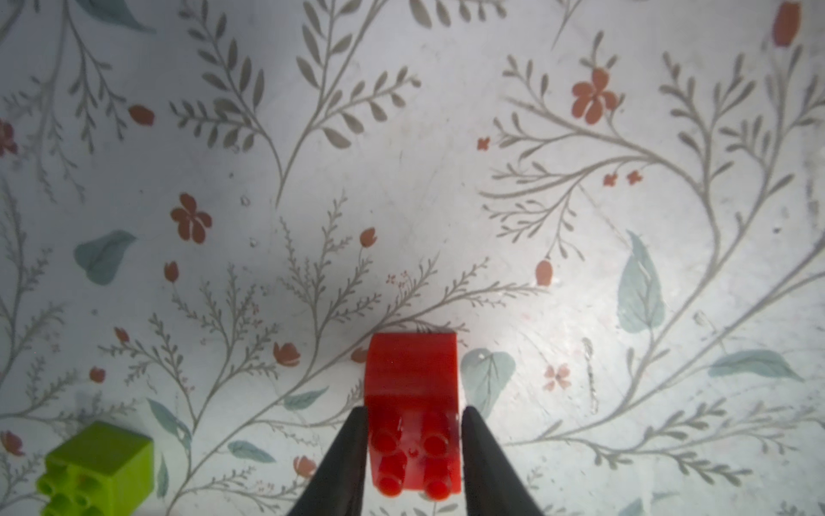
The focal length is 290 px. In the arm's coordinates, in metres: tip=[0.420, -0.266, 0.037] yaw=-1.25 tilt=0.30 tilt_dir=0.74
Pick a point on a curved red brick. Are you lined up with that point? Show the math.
Curved red brick: pixel (410, 371)
Spot straight below the gripper: (411, 421)
Gap right in the picture: about 0.000 m
Gap up in the picture: about 0.016 m
Picture right, in the arm's axes = (cos(yaw), sin(yaw)) = (cos(-1.25), sin(-1.25)) = (0.315, -0.949)
Picture up, in the arm's axes = (-sin(yaw), cos(yaw)) = (0.949, 0.315)
Move = gap right * picture right + gap up * picture up = 0.000 * (0.315, -0.949) + 0.016 * (0.949, 0.315) = (0.015, 0.005) m
Goal = tip + move = (0.420, -0.266) + (0.015, 0.005) = (0.435, -0.261) m
Distance to move = sqrt(0.015^2 + 0.005^2) = 0.016 m
Lined up (within 0.02 m)? 0.016 < 0.02, so yes
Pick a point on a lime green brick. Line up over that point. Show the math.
Lime green brick: pixel (96, 469)
Spot straight below the gripper: (411, 421)
Gap right in the picture: about -0.139 m
Gap up in the picture: about -0.040 m
Picture right, in the arm's axes = (cos(yaw), sin(yaw)) = (cos(-1.25), sin(-1.25)) = (0.315, -0.949)
Picture up, in the arm's axes = (-sin(yaw), cos(yaw)) = (0.949, 0.315)
Move = gap right * picture right + gap up * picture up = -0.139 * (0.315, -0.949) + (-0.040) * (0.949, 0.315) = (-0.082, 0.119) m
Goal = tip + move = (0.420, -0.266) + (-0.082, 0.119) = (0.338, -0.147) m
Distance to move = sqrt((-0.082)^2 + 0.119^2) = 0.145 m
Lined up already (within 0.02 m)? 0.145 >= 0.02, so no
